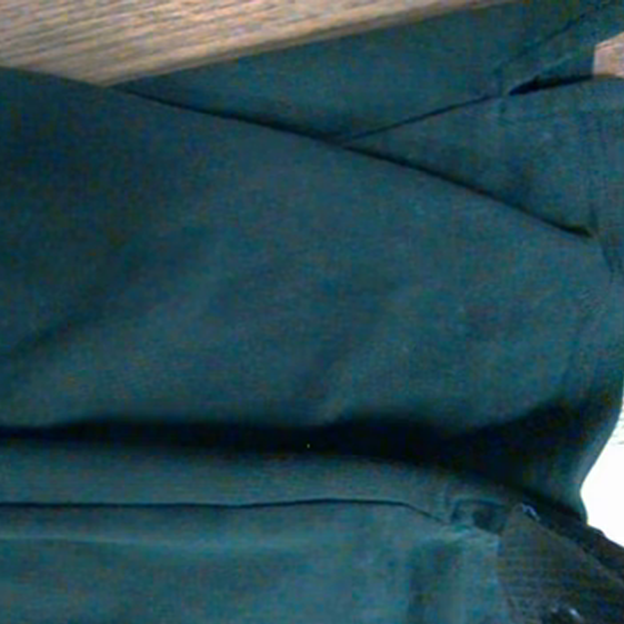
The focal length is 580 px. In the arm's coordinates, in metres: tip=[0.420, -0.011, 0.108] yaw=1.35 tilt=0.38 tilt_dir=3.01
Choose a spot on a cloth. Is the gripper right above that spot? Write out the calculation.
Cloth: pixel (98, 308)
Spot straight below the gripper: (245, 399)
Gap right in the picture ≈ -0.053 m
Gap up in the picture ≈ 0.032 m
Picture right, in the arm's axes = (cos(yaw), sin(yaw)) = (cos(1.35), sin(1.35)) = (0.219, 0.976)
Picture up, in the arm's axes = (-sin(yaw), cos(yaw)) = (-0.976, 0.219)
Move = gap right × picture right + gap up × picture up = -0.053 × (0.219, 0.976) + 0.032 × (-0.976, 0.219) = (-0.043, -0.045) m
Target = tip + move = (0.420, -0.011) + (-0.043, -0.045) = (0.377, -0.056) m
Distance to move = √((-0.043)² + (-0.045)²) = 0.062 m
Lined up (within 0.02 m)? 0.062 ≥ 0.02, so no
